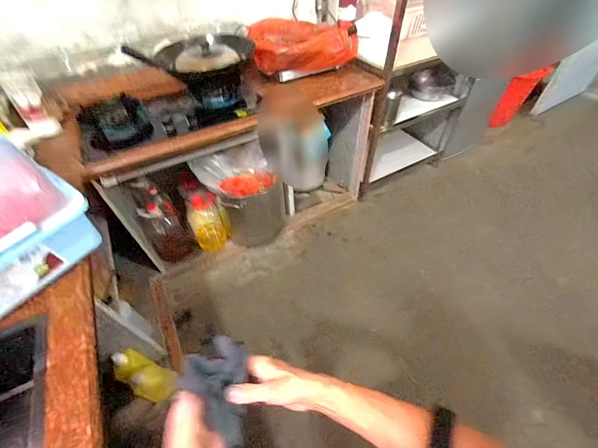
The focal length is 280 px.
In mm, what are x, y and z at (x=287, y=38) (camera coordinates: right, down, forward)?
(-51, -849, 1268)

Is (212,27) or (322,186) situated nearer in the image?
(212,27)

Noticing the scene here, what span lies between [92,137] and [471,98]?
205.4cm

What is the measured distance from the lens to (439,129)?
1960 mm

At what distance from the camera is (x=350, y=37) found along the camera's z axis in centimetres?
114.8

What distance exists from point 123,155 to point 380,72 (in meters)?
1.192

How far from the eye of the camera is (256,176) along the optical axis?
1.417 metres

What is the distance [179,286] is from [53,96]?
98.2cm

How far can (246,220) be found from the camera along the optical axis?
5.115 feet

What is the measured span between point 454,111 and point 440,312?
1333 millimetres

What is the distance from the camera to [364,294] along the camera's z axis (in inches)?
63.06

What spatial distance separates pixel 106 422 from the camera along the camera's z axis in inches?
18.52

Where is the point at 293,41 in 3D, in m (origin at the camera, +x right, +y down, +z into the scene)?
(-0.025, -0.830, 1.258)

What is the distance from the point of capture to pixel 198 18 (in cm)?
126.0

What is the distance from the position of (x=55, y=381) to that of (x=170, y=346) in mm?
892

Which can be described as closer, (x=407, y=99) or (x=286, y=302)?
(x=286, y=302)

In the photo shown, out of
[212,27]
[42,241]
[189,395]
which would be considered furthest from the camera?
[212,27]

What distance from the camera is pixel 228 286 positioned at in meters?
1.544

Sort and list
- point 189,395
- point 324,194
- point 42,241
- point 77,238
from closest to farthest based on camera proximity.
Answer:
1. point 189,395
2. point 42,241
3. point 77,238
4. point 324,194

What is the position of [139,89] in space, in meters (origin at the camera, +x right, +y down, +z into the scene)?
(-0.766, -0.644, 1.329)

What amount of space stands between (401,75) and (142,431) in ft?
6.676

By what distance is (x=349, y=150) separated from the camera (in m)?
1.678

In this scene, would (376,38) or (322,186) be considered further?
(322,186)
